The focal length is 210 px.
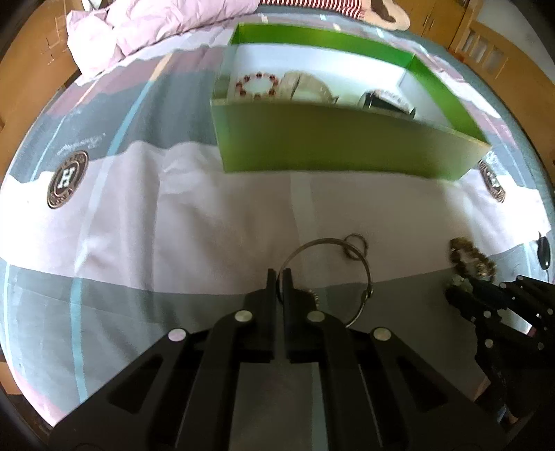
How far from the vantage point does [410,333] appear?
0.127 m

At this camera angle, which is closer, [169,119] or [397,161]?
[397,161]

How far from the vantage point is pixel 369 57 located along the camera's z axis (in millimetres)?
228

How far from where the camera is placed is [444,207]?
17.6cm

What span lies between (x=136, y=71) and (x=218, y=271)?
0.384 meters

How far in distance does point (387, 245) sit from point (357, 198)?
4.6 cm

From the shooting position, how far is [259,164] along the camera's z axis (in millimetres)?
164

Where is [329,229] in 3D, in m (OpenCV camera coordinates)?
(0.039, 0.007, 0.156)

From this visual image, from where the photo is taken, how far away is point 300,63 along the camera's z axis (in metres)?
0.244

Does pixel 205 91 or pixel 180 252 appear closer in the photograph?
pixel 180 252

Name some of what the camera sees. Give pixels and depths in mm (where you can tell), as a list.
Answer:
- silver bangle (330, 273)
- green box (330, 138): 140 mm
- rumpled pink quilt (145, 24)

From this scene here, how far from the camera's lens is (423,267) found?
14.9cm

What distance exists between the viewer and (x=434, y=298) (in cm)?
13.8

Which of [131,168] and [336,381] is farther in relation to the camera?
[131,168]

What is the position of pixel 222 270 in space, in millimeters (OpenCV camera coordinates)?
(-37, 34, 138)

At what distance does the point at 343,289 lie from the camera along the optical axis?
0.140m

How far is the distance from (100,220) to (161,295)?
96 mm

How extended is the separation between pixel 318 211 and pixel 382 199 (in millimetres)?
63
